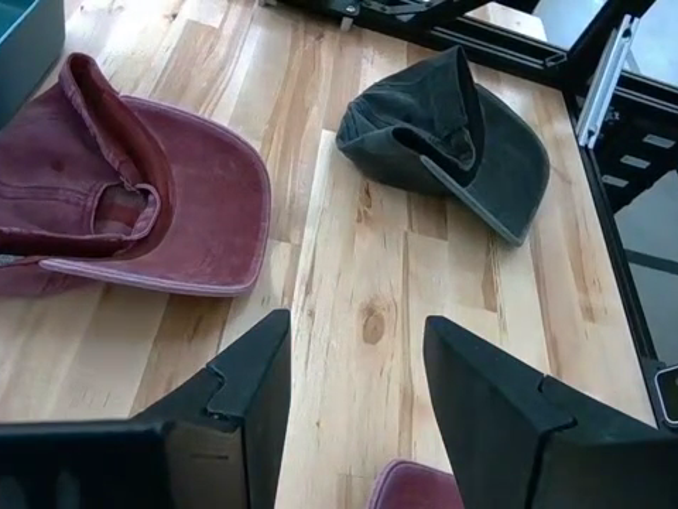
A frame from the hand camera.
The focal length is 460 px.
Is the spot at column 127, row 241 or the dark hat at column 449, row 135 the nearer one?
=> The spot at column 127, row 241 is nearer the lens.
Give the 3D distance separating the spot at column 620, row 457 and the dark hat at column 449, row 135. Use inches.
=> Roughly 18.5 inches in a straight line.
what's the gap in depth from the spot at column 620, row 457 to the spot at column 74, row 92
Use inches.
=> Roughly 11.1 inches.
What distance is the spot at column 219, row 103 from the camera at, in inches?
=> 17.4 inches, roughly.
Out of the spot at column 201, row 252 and the spot at column 537, row 140, which is closer in?
=> Pretty sure it's the spot at column 201, row 252.
Using depth, how far is the spot at column 76, row 181 from the spot at column 74, row 92, in inches?
=> Around 2.5 inches, point to point.
